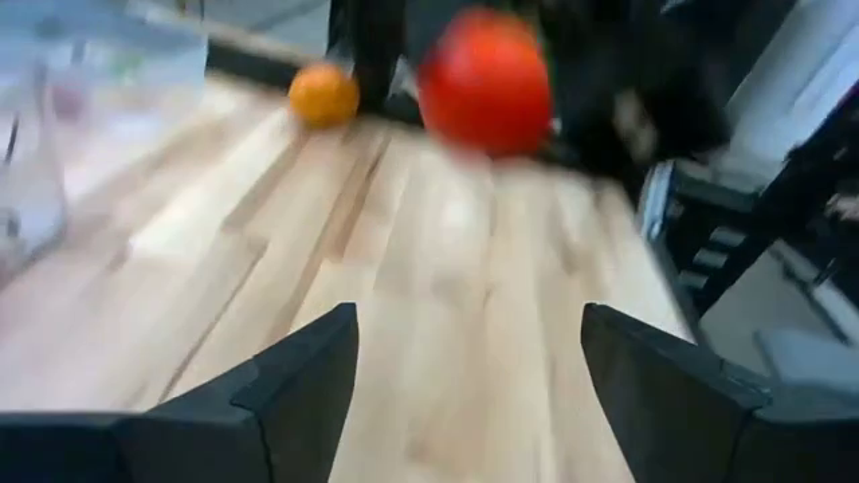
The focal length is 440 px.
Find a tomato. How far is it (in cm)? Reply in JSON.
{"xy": [486, 81], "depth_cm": 10.2}
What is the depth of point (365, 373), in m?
0.275
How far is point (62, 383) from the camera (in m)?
0.225
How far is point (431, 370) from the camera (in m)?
0.289
